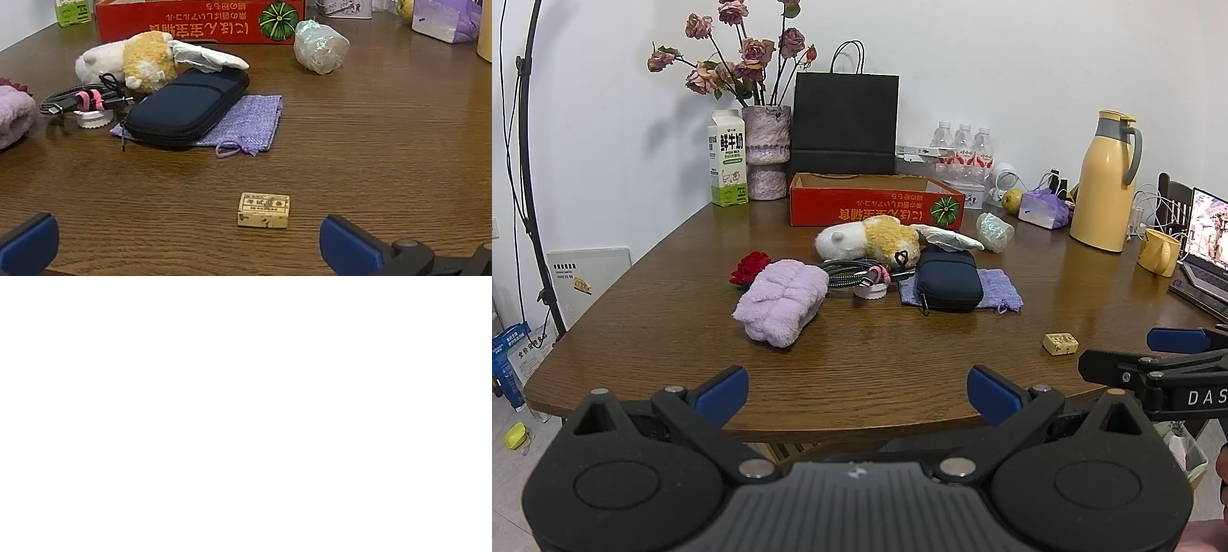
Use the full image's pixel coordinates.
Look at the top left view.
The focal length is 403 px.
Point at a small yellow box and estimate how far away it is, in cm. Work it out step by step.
Pixel: (263, 210)
Opposite edges: (238, 209), (289, 212)
Apparent size = sqrt((289 - 238)^2 + (212 - 209)^2) = 51 px
Physical size ≈ 3.1 cm
Distance = focal length * physical size / apparent size = 403 * 3.1 / 51 = 24.5 cm
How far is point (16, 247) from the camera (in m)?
0.098
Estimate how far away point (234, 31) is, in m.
0.582
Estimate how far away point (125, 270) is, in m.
0.213
